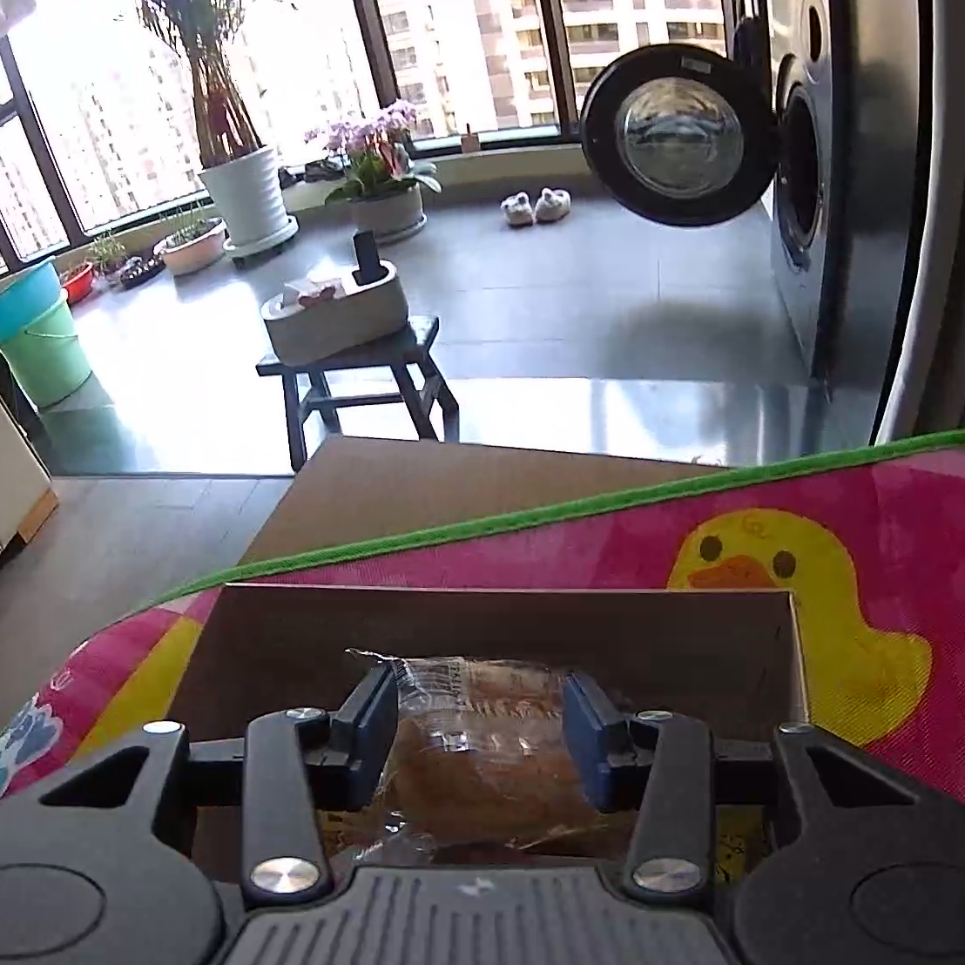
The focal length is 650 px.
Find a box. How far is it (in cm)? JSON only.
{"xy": [718, 657], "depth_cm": 19.4}
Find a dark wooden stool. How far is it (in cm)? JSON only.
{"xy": [408, 346], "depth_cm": 105.0}
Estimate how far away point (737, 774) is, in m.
0.083
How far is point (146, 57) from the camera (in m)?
2.087
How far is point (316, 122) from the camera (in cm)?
224.1
